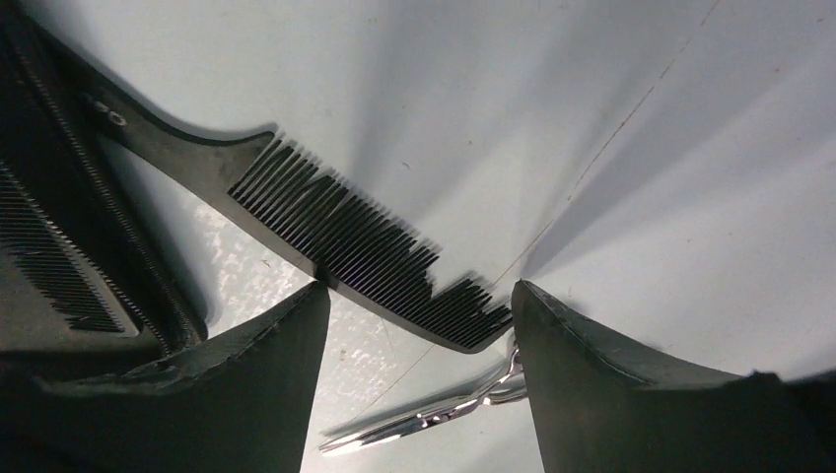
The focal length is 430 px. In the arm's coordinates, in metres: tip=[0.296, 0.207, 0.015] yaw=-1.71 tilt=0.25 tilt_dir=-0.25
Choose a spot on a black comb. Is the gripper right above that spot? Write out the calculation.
Black comb: pixel (286, 199)
Spot straight below the gripper: (419, 281)
Error right in the picture: about -0.040 m
Error up in the picture: about 0.037 m
Picture right, in the arm's axes = (cos(yaw), sin(yaw)) = (cos(-1.71), sin(-1.71)) = (-0.139, -0.990)
Picture up, in the arm's axes = (-sin(yaw), cos(yaw)) = (0.990, -0.139)
Move = error right * picture right + error up * picture up = -0.040 * (-0.139, -0.990) + 0.037 * (0.990, -0.139) = (0.042, 0.034) m
Goal = tip + move = (0.296, 0.207) + (0.042, 0.034) = (0.338, 0.241) m
Distance to move = sqrt(0.042^2 + 0.034^2) = 0.054 m
Lined up (within 0.02 m)? 0.054 >= 0.02, so no
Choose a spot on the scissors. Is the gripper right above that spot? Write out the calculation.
Scissors: pixel (495, 394)
Spot straight below the gripper: (419, 281)
Error right in the picture: about 0.036 m
Error up in the picture: about -0.077 m
Picture right, in the arm's axes = (cos(yaw), sin(yaw)) = (cos(-1.71), sin(-1.71)) = (-0.139, -0.990)
Picture up, in the arm's axes = (-sin(yaw), cos(yaw)) = (0.990, -0.139)
Move = error right * picture right + error up * picture up = 0.036 * (-0.139, -0.990) + (-0.077) * (0.990, -0.139) = (-0.081, -0.025) m
Goal = tip + move = (0.296, 0.207) + (-0.081, -0.025) = (0.215, 0.182) m
Distance to move = sqrt((-0.081)^2 + (-0.025)^2) = 0.085 m
Lined up (within 0.02 m)? 0.085 >= 0.02, so no
